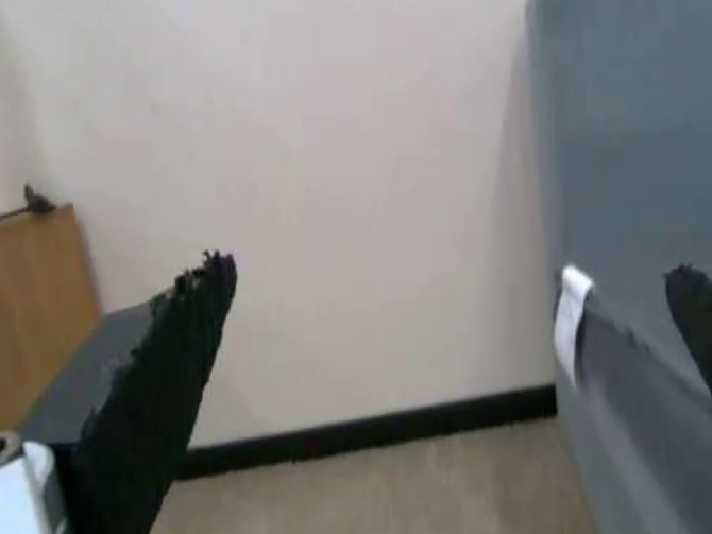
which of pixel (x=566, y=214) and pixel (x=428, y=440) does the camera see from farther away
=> pixel (x=428, y=440)
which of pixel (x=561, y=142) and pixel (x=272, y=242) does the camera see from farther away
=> pixel (x=272, y=242)
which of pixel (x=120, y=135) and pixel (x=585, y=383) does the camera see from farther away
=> pixel (x=120, y=135)
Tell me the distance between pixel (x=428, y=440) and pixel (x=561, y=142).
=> 484 mm
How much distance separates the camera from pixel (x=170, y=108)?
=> 951 mm
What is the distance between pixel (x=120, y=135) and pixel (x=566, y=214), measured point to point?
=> 773 mm
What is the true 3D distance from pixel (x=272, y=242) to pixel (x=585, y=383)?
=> 602 mm
